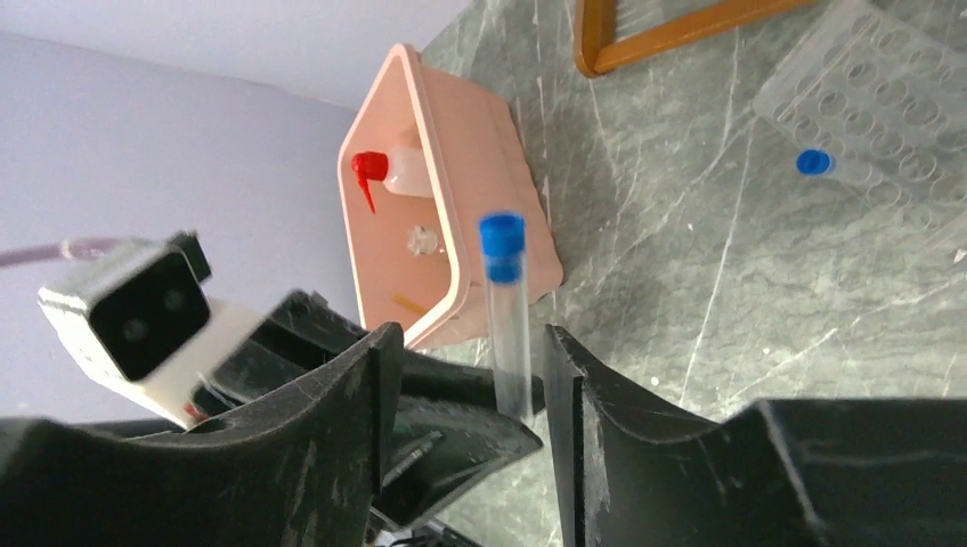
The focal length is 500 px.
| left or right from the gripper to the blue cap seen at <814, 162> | Right. |
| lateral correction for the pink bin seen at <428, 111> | Left. |
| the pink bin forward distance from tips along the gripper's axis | 32.5 cm. |
